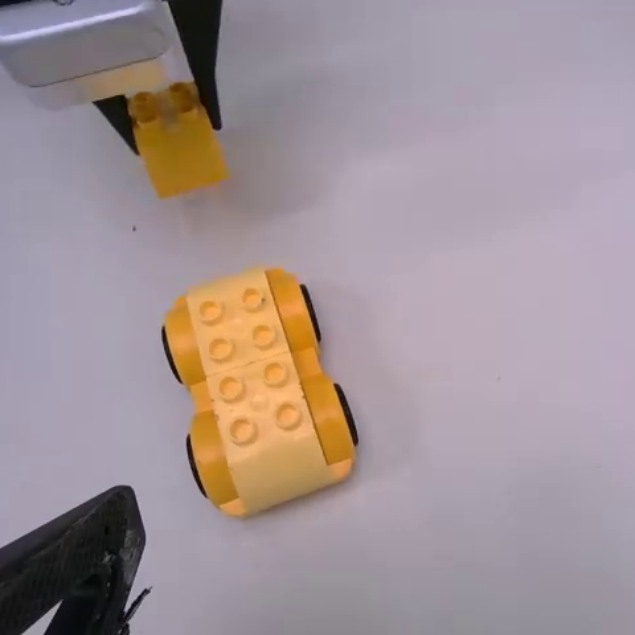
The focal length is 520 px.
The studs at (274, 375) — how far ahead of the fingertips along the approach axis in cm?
About 9.1 cm.
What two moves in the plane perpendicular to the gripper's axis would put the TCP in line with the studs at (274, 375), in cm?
Move the gripper 4.4 cm left and 2.6 cm down.
